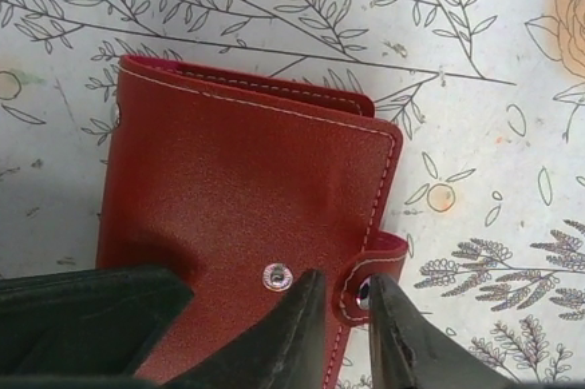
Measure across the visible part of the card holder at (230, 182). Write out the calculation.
Actual size ≈ 9.0 cm
Edges: (100, 220), (401, 272)
Size in the image = sqrt((401 - 100)^2 + (272 - 220)^2) = 305 px
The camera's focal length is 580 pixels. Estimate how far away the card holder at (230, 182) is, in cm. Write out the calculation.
Depth = focal length * actual size / size in the image = 580 * 9.0 / 305 = 17.1 cm
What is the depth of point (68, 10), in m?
0.16
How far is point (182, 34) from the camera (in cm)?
16.3
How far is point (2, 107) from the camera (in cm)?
16.3
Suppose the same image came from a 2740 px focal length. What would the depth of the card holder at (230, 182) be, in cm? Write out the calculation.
Depth = focal length * actual size / size in the image = 2740 * 9.0 / 305 = 80.9 cm
